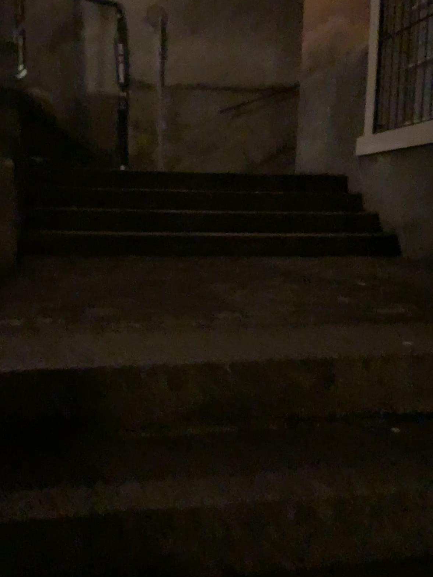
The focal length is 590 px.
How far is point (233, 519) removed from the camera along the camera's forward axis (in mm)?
1097

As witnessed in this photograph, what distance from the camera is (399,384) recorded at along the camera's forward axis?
1.48 m

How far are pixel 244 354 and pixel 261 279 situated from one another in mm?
1308

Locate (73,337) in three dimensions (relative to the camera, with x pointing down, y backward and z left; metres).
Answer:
(0.13, -1.53, 0.37)

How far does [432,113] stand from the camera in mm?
4034

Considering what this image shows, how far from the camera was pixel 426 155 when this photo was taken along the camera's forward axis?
408 cm

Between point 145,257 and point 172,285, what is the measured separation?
3.71 feet

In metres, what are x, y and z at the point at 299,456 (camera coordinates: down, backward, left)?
(0.36, -1.27, -0.18)

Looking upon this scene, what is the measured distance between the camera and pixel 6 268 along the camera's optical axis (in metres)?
2.73

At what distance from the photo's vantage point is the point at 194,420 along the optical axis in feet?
4.53

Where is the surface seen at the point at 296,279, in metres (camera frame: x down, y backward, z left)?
(-0.04, -2.74, -0.37)

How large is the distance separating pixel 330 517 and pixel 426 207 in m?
3.34

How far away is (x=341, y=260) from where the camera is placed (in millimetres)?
3687

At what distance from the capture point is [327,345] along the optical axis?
5.06 feet

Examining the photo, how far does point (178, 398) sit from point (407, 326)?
774mm

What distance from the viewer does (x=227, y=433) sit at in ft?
4.51

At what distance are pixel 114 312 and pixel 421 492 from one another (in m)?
1.05
